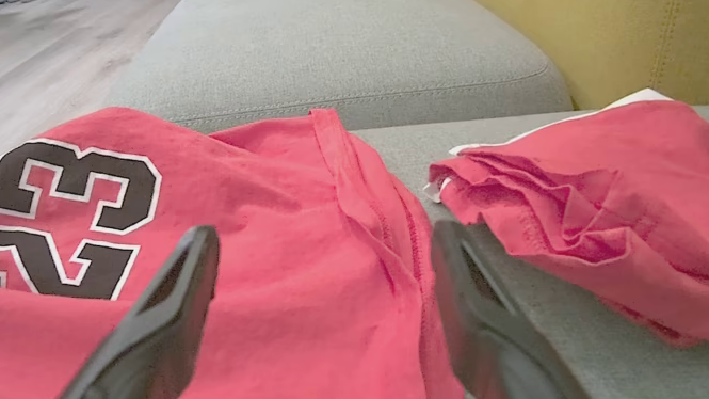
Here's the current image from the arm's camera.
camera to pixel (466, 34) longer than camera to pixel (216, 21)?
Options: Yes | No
No
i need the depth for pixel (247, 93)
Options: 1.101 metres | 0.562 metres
0.562 metres
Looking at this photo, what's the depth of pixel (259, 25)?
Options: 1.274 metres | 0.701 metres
0.701 metres
